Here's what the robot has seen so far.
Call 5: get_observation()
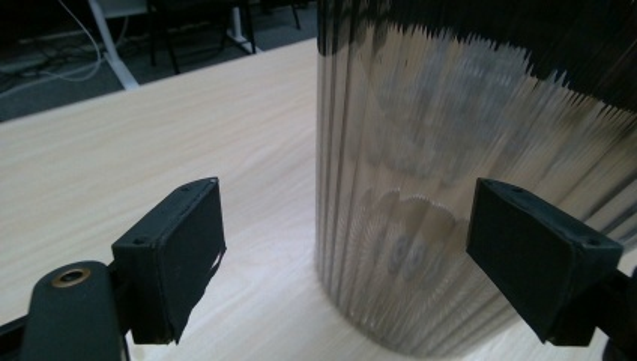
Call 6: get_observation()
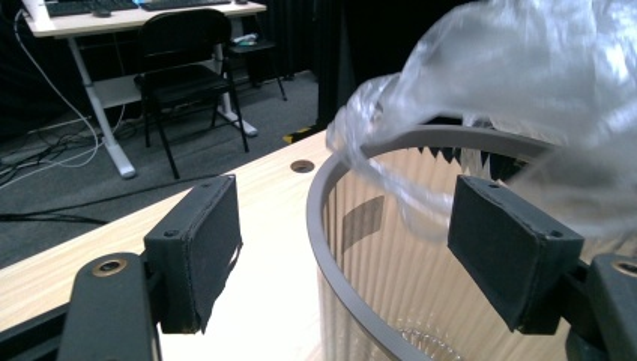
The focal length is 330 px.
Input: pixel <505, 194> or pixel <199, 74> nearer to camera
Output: pixel <505, 194>
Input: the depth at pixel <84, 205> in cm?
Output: 153
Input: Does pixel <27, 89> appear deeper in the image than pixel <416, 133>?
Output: Yes
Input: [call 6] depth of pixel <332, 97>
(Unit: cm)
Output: 177
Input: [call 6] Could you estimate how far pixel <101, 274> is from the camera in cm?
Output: 6
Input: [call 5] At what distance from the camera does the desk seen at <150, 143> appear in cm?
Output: 39
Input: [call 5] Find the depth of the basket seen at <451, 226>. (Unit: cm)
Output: 14
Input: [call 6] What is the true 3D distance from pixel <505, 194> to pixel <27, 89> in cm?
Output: 238
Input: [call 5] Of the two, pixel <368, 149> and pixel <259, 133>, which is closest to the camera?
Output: pixel <368, 149>
